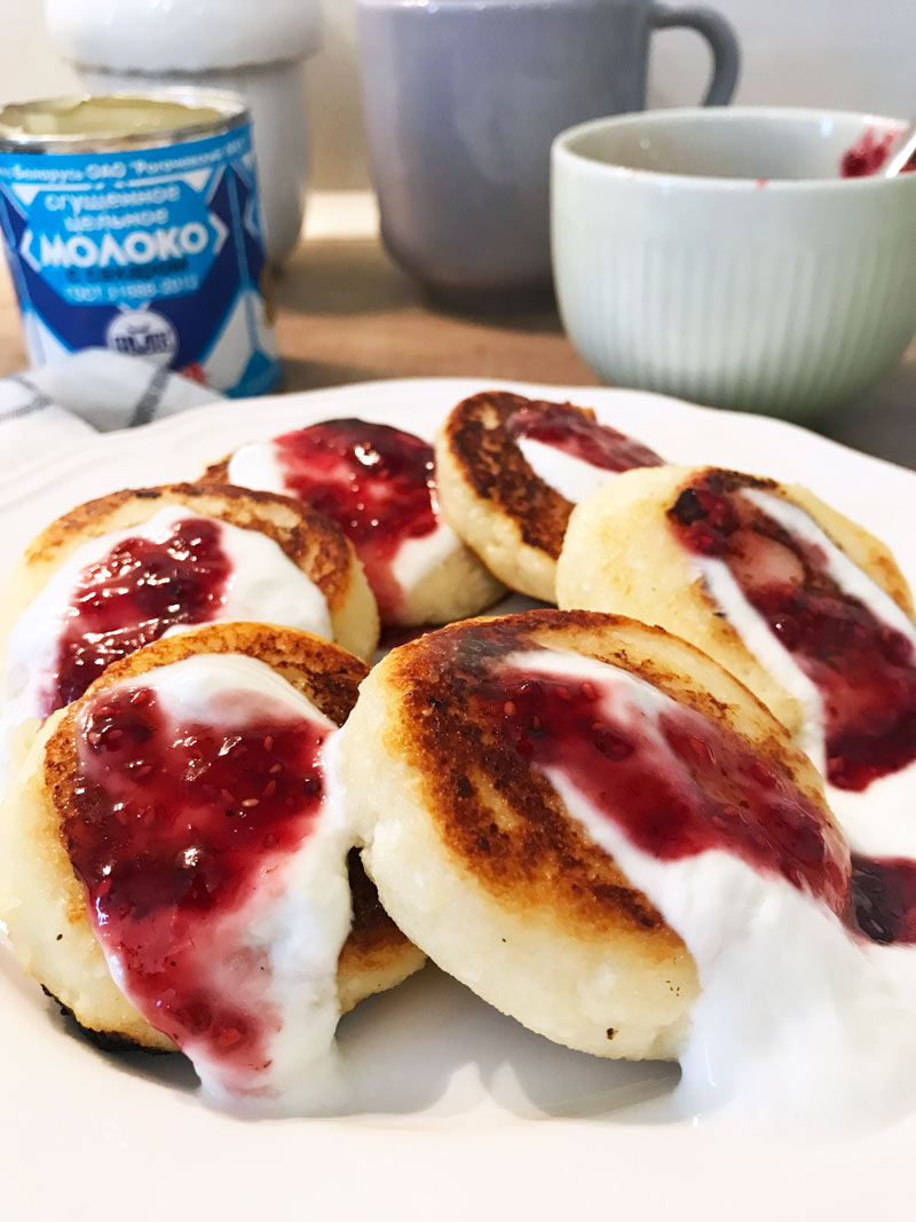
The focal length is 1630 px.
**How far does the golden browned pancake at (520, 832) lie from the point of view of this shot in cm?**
I'd estimate 24.1 cm.

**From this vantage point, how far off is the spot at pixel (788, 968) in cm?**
Roughly 23.5 cm.

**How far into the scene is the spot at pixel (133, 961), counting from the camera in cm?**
Depth: 23.7 cm.

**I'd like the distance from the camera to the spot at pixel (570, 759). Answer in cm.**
Roughly 24.7 cm.

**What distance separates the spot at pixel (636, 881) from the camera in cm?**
It's roughly 24.1 cm from the lens.

